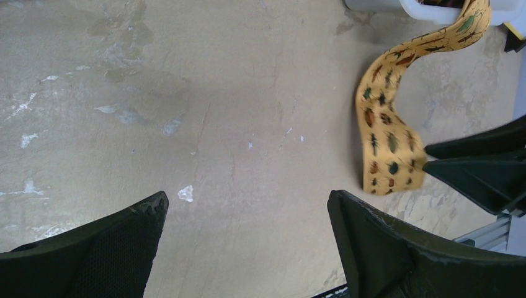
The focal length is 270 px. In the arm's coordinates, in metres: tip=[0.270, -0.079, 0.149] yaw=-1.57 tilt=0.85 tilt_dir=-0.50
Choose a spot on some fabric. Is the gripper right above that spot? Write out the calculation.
Fabric: pixel (395, 158)
Spot straight below the gripper: (192, 163)
Gap right in the picture ≈ 0.253 m
Gap up in the picture ≈ -0.004 m
Picture right, in the arm's axes = (cos(yaw), sin(yaw)) = (cos(-1.57), sin(-1.57)) = (0.001, -1.000)
Picture up, in the arm's axes = (-sin(yaw), cos(yaw)) = (1.000, 0.001)
Move = gap right · picture right + gap up · picture up = 0.253 · (0.001, -1.000) + (-0.004) · (1.000, 0.001) = (-0.004, -0.253) m
Target = tip + move = (0.270, -0.079) + (-0.004, -0.253) = (0.266, -0.332) m
Length of the move = √((-0.004)² + (-0.253)²) = 0.253 m
Lined up (within 0.02 m)? 0.253 ≥ 0.02, so no
